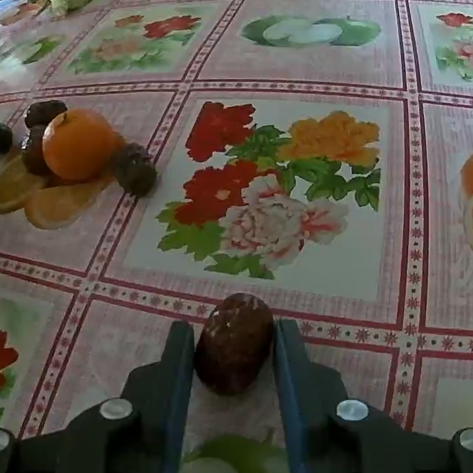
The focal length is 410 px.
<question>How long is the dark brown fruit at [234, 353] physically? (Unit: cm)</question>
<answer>3.1</answer>
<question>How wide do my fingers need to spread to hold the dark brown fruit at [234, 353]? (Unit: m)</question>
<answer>0.020</answer>
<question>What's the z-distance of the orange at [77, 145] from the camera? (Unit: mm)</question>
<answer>170</answer>
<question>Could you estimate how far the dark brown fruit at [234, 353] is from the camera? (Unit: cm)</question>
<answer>10.9</answer>
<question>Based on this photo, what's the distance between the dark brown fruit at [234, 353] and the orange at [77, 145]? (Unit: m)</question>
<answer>0.118</answer>
